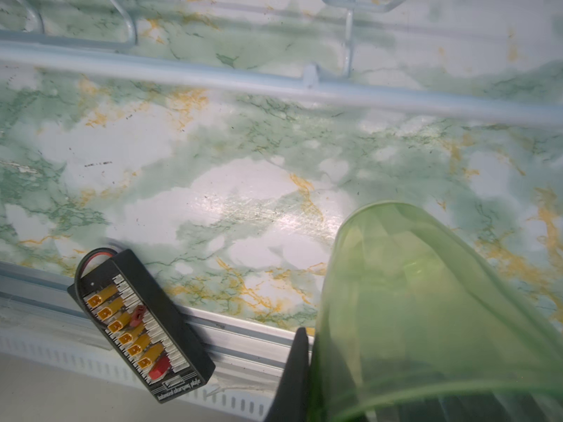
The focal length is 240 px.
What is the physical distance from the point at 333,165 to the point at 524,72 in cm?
12.7

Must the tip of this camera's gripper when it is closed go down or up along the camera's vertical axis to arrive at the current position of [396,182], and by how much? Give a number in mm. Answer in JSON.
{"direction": "up", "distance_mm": 67}

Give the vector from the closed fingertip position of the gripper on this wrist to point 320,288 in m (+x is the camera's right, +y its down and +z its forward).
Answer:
(0.024, 0.016, 0.110)

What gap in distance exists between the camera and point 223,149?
18.7 centimetres

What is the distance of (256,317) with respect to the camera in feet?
0.76

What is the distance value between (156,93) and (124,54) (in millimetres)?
32

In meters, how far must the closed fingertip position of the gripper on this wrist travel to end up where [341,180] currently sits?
0.11

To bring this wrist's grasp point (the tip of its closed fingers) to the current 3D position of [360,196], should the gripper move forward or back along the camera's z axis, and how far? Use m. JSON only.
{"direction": "forward", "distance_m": 0.076}

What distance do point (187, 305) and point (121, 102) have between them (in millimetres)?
177

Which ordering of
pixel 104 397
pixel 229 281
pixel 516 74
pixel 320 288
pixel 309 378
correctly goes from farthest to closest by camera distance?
1. pixel 104 397
2. pixel 229 281
3. pixel 320 288
4. pixel 516 74
5. pixel 309 378

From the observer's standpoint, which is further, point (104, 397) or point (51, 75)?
point (104, 397)

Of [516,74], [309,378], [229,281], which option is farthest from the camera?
[229,281]

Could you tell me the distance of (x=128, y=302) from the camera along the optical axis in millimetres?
237

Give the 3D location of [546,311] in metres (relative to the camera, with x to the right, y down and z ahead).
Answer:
(0.208, 0.075, 0.160)

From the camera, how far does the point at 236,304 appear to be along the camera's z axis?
23.3 centimetres

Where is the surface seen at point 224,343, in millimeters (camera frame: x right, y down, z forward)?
(-55, 127, 253)

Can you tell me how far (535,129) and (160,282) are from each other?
0.32 meters

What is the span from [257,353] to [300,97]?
0.23 meters

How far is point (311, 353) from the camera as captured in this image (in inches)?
3.06

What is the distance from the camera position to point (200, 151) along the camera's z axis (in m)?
0.19

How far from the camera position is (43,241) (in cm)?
26.7

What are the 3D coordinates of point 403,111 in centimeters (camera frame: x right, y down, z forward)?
(8.2, -6.2, 14.6)

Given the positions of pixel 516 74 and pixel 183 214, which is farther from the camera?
pixel 183 214

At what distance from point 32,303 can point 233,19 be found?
35.1cm

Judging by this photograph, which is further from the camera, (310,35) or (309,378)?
(310,35)

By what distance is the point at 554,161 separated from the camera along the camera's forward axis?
131 millimetres

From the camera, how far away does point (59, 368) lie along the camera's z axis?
0.33 metres
